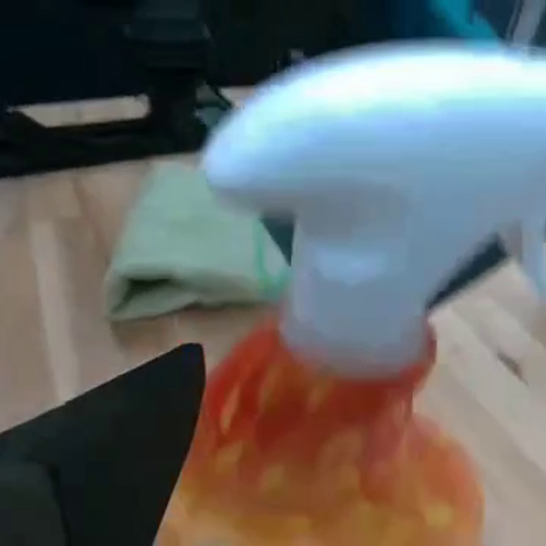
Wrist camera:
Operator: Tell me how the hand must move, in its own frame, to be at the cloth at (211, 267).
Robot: 10.7 cm left, 7.7 cm down, 27.7 cm forward
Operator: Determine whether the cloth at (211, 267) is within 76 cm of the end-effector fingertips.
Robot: yes
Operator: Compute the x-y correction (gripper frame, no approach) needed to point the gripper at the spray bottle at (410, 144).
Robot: 0.8 cm right, 4.4 cm up
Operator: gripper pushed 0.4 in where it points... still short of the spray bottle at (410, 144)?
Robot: yes
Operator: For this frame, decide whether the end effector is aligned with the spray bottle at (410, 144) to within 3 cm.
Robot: no
